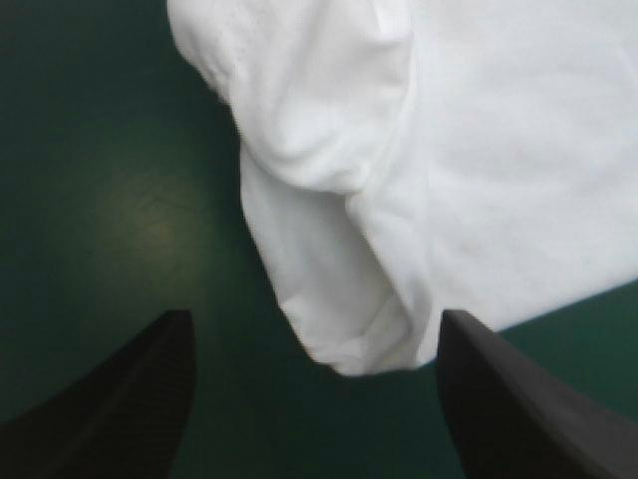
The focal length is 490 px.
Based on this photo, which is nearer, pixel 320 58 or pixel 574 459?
pixel 574 459

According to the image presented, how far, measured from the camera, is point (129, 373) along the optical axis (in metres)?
0.086

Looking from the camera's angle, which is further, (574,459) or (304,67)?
(304,67)

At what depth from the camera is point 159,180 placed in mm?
151

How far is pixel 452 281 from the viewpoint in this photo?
0.146 m

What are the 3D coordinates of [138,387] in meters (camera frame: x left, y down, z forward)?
(0.031, 0.030, 0.086)

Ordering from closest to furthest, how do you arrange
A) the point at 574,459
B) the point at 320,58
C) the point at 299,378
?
the point at 574,459 < the point at 320,58 < the point at 299,378

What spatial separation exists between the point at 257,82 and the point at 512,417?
0.289 ft

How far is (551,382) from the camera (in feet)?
0.277

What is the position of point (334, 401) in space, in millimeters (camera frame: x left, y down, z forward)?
(-6, 62, 164)

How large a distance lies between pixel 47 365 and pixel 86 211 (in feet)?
0.184

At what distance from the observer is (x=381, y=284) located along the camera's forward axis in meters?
0.144

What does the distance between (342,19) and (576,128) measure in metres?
0.076

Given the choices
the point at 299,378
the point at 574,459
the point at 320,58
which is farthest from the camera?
the point at 299,378

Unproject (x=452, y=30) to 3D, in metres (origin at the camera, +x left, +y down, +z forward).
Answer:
(-0.038, -0.051, 0.138)

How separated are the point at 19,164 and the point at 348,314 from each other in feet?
0.361

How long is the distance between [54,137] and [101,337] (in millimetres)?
66

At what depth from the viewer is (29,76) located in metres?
0.146

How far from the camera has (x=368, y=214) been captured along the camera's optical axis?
130 mm

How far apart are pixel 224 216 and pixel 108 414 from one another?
0.275 feet

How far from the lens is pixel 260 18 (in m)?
0.118

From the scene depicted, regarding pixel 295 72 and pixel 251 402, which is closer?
pixel 295 72

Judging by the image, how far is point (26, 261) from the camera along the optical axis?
159mm
